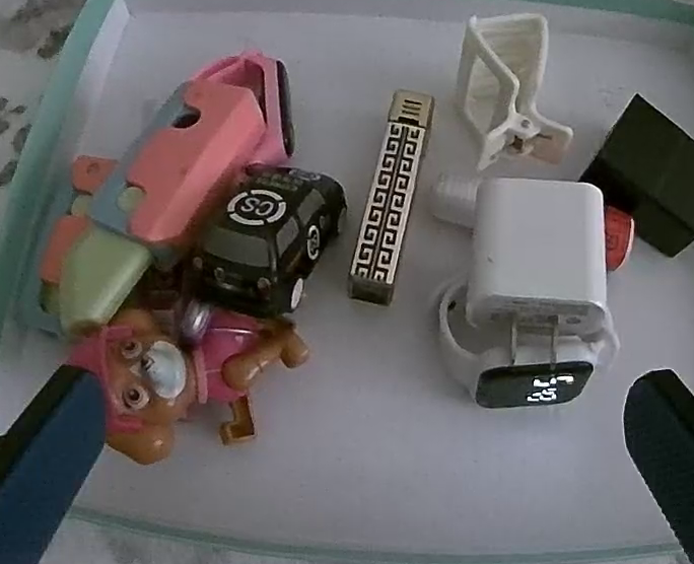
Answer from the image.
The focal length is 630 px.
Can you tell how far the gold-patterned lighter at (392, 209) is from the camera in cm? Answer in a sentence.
The gold-patterned lighter at (392, 209) appears at a camera distance of 21.6 cm.
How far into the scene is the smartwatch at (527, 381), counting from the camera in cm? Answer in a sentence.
From where the picture was taken, the smartwatch at (527, 381) is about 18.9 cm away.
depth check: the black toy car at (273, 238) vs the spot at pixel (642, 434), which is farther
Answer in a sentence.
From the camera's viewpoint, the farther of the black toy car at (273, 238) and the spot at pixel (642, 434) is the black toy car at (273, 238).
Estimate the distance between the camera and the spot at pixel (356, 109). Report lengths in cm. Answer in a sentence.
The photo places the spot at pixel (356, 109) at a depth of 25.4 cm.
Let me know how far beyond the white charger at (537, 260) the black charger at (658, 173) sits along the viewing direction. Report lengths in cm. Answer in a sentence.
The black charger at (658, 173) is more remote from the camera than the white charger at (537, 260) by 3.1 cm.
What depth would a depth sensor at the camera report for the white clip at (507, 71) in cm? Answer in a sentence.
The white clip at (507, 71) is at a depth of 20.0 cm.
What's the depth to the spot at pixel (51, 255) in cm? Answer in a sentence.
In this image, the depth of the spot at pixel (51, 255) is roughly 21.1 cm.
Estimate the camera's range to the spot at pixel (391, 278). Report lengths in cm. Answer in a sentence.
The camera sees the spot at pixel (391, 278) at a depth of 20.7 cm.
